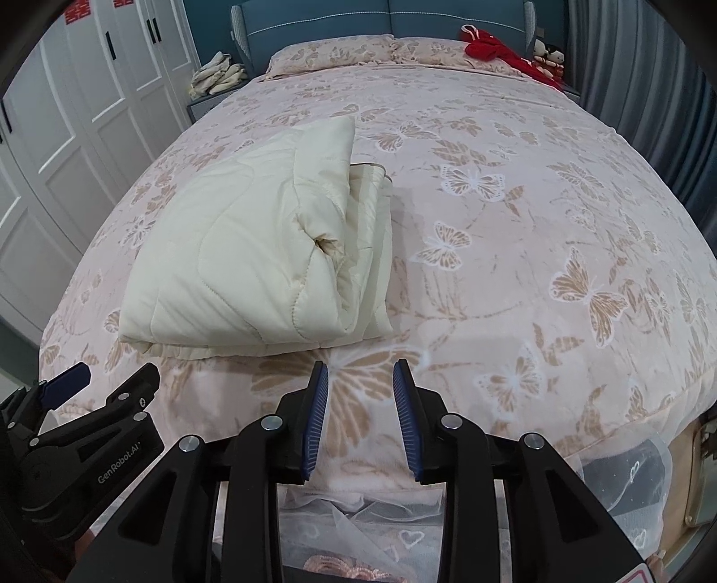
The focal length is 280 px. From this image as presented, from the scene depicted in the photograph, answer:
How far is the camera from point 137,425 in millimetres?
78

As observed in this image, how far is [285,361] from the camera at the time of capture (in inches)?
9.86

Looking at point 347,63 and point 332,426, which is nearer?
point 332,426

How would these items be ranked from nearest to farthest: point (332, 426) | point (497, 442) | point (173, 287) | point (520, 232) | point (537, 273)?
point (497, 442) → point (173, 287) → point (332, 426) → point (537, 273) → point (520, 232)

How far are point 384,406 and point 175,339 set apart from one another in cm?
18.2

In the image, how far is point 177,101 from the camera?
1198mm

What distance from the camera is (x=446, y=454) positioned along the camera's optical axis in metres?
0.067

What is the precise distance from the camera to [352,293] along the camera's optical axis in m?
0.178

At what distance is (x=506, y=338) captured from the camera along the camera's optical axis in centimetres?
24.2

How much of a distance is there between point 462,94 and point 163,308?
973 millimetres

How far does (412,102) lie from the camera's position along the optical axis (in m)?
0.617

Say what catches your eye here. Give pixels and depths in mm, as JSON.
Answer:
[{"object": "nightstand", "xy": [211, 98], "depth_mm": 1292}]

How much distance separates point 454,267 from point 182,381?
1.053ft

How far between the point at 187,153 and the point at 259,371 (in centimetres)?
72.3

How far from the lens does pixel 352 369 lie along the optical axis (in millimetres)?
241

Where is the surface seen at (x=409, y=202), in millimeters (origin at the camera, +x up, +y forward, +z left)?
(135, 359, -67)

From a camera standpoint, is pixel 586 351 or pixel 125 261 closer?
pixel 586 351

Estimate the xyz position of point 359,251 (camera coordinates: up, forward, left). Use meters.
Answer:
(0.036, 0.199, 0.001)
